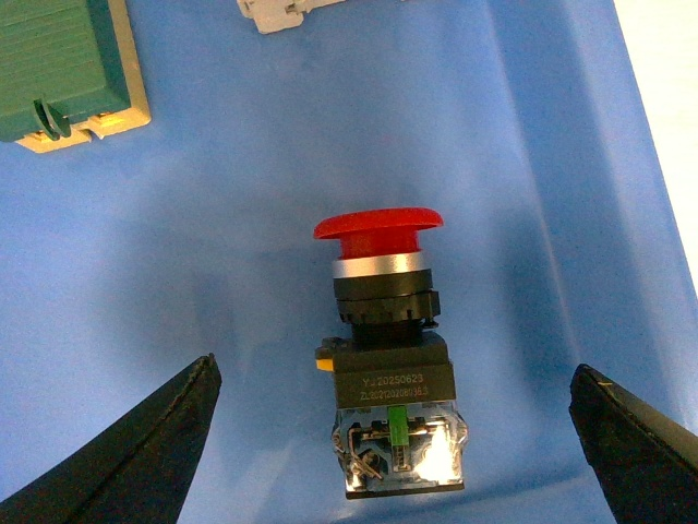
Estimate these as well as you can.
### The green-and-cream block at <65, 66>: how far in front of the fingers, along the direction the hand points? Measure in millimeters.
60 millimeters

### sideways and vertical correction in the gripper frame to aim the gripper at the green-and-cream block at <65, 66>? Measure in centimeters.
9.1 centimeters left and 5.8 centimeters up

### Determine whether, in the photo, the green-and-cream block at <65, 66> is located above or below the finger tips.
above

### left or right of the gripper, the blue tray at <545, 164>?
right

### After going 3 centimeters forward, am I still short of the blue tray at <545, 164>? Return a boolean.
true

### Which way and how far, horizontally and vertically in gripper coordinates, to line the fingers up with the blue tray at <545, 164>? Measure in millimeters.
54 millimeters right and 29 millimeters up

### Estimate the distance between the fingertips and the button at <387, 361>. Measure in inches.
0.4 inches

